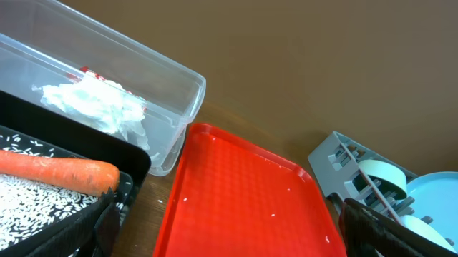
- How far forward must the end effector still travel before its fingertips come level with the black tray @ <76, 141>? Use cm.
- 17.5 centimeters from the fingertips.
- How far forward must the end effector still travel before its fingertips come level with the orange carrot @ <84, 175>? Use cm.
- 12.0 centimeters from the fingertips.
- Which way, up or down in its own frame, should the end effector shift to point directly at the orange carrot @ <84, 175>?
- Move the gripper down.
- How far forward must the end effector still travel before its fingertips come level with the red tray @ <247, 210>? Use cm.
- 19.5 centimeters from the fingertips.
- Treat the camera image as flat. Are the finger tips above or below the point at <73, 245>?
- In the camera image, the finger tips are above the point at <73, 245>.
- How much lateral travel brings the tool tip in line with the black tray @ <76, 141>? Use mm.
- Something like 186 millimeters to the left.
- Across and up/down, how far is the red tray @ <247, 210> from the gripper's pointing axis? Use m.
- Go 0.028 meters to the right and 0.198 meters down.
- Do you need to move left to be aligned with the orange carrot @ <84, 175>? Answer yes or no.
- yes
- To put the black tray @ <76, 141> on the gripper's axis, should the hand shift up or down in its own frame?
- Move the gripper down.
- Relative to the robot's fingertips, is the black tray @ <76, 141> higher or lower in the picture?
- The black tray @ <76, 141> is higher in the picture.
